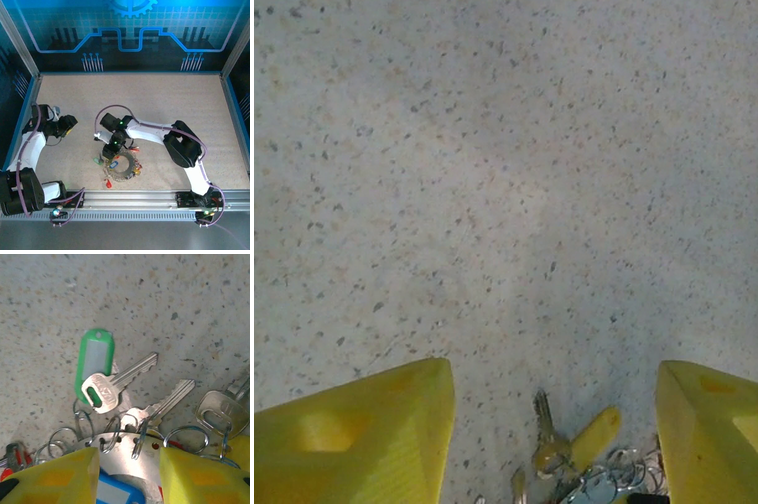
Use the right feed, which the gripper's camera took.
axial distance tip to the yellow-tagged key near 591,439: 12.5cm
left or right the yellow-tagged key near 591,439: Right
